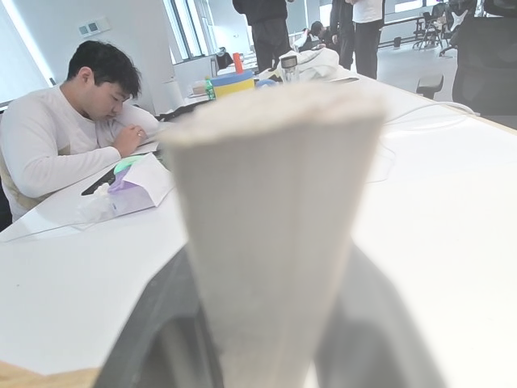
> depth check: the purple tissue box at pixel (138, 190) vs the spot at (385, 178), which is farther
the purple tissue box at pixel (138, 190)
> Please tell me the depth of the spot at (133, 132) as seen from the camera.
93.2 centimeters
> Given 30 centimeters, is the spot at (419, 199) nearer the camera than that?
no
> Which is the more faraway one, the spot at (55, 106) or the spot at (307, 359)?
the spot at (55, 106)
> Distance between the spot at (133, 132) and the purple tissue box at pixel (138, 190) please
53.9 centimeters
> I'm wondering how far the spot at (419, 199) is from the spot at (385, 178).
7.9 centimeters
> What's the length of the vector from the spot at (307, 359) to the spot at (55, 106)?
115.6 centimeters
